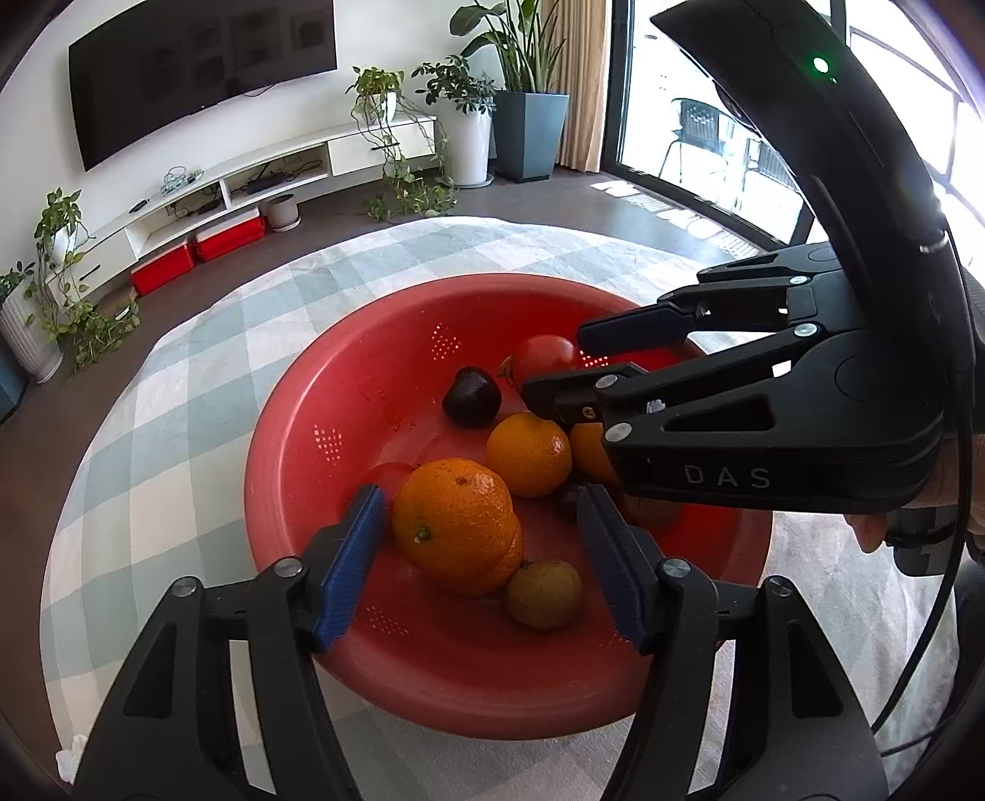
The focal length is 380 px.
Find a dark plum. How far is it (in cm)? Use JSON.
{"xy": [471, 394], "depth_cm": 19.0}
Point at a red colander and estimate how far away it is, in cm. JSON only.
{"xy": [297, 467], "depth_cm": 13.2}
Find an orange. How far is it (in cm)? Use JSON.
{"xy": [454, 524], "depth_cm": 10.5}
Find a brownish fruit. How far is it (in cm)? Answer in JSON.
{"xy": [544, 594], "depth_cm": 12.1}
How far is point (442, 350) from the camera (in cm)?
20.1
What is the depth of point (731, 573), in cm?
9.2
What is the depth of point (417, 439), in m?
0.194
